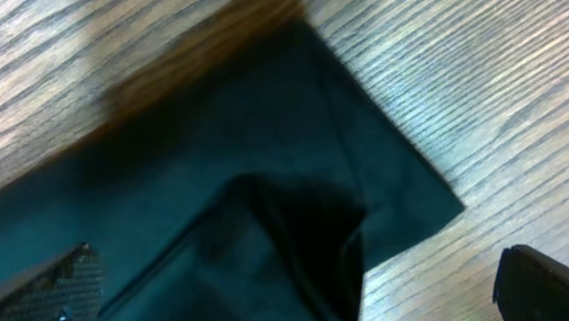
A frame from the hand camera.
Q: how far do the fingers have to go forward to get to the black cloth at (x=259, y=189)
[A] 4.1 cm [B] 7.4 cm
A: [B] 7.4 cm
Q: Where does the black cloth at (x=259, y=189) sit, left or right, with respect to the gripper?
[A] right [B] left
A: [B] left
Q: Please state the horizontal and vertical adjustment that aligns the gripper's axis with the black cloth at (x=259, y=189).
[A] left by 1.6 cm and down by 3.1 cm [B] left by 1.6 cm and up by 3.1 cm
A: [A] left by 1.6 cm and down by 3.1 cm
